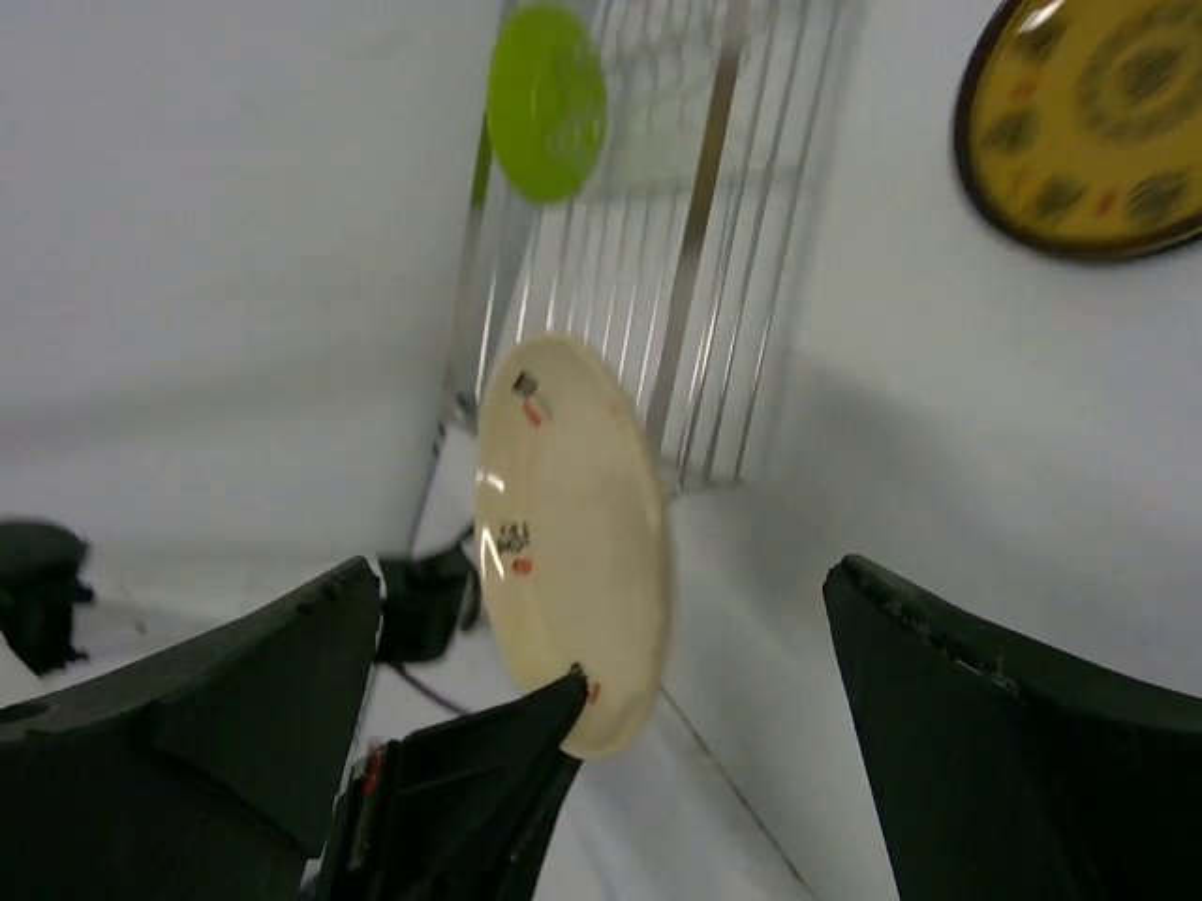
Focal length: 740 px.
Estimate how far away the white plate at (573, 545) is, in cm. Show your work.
Actual size: about 14.5 cm
Edges: (550, 334), (597, 758)
Apparent size = sqrt((597 - 550)^2 + (758 - 334)^2) = 427 px
Depth = focal length * actual size / apparent size = 740 * 14.5 / 427 = 25.1 cm
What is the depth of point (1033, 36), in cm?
31.9
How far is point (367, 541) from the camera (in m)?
0.972
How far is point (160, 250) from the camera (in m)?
0.701
